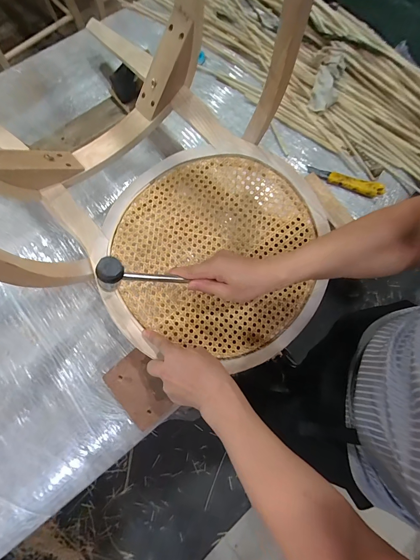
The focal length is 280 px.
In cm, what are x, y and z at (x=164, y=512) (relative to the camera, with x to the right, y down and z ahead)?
(-18.8, 95.4, 114.5)

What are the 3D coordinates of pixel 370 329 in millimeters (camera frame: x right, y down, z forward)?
(313, 97, 545)

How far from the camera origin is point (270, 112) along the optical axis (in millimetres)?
510

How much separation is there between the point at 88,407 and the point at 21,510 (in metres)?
0.200

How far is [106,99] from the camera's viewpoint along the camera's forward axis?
0.752 m

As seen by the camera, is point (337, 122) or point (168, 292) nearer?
point (168, 292)

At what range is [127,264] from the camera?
51.5cm

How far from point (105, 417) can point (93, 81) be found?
0.863 meters

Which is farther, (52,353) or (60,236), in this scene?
(60,236)

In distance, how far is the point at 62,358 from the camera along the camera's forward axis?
577 mm

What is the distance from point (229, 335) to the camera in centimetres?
53.8

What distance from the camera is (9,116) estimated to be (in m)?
0.734

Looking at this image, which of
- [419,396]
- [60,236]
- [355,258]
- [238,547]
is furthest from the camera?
[238,547]

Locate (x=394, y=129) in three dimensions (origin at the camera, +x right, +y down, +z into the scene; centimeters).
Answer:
(46.6, -38.1, 70.7)

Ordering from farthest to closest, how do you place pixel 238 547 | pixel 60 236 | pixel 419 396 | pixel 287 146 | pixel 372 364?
1. pixel 238 547
2. pixel 287 146
3. pixel 60 236
4. pixel 372 364
5. pixel 419 396

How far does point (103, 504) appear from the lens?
115.0 cm

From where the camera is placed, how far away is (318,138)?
70.8 cm

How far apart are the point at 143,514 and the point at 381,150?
1538mm

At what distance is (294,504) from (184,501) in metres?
1.119

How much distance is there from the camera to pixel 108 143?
57.7 centimetres

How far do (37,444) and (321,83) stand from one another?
103.5cm

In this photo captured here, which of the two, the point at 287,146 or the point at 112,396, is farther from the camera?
the point at 287,146

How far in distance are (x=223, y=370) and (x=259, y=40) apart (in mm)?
894
